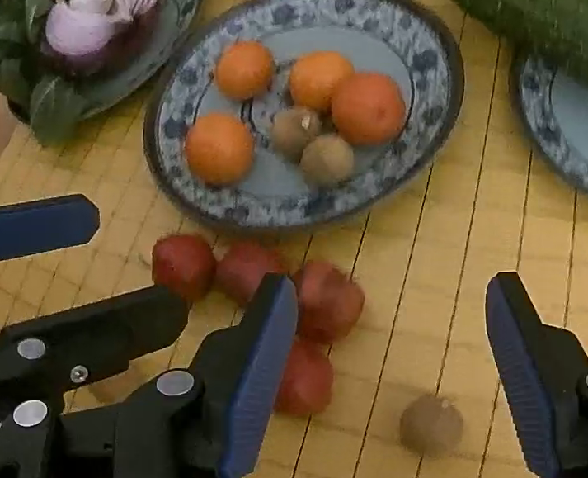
(1) What is the distance between the camera and the spot at x=565, y=14? Round it.
Solution: 19 centimetres.
(2) Does the gap between the lens and the spot at x=562, y=323 exceed 40 centimetres?
Solution: No.
(3) How far off is the spot at x=147, y=396 from whoever took this picture? Round it.
Solution: 8 centimetres.
(4) Need to know the nearer one: the spot at x=233, y=106 or the spot at x=425, y=451.
Solution: The spot at x=425, y=451.
(5) is the spot at x=557, y=428 further away than 3 centimetres from cam
Solution: Yes.
(6) Based on this photo, what's the distance between the spot at x=425, y=451 and the spot at x=557, y=428? Round it.
Solution: 12 centimetres.
(7) Taking depth into account, what's the distance between the spot at x=223, y=20 and the spot at x=147, y=396? Round it.
Solution: 28 centimetres.
(8) For the log: distance between the spot at x=565, y=14 and the spot at x=562, y=323? Round it.
Solution: 14 centimetres.
